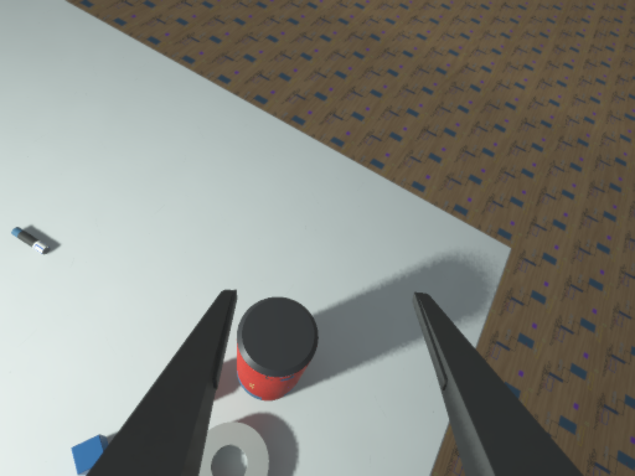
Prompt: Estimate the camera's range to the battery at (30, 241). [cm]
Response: 45.1 cm.

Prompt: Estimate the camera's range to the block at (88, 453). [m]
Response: 0.353 m.

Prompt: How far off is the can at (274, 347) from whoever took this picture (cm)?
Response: 32.5 cm.

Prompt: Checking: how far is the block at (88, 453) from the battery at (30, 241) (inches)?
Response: 9.3 in.

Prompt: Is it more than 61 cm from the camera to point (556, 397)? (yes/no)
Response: Yes.

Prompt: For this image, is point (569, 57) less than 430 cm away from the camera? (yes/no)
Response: Yes.

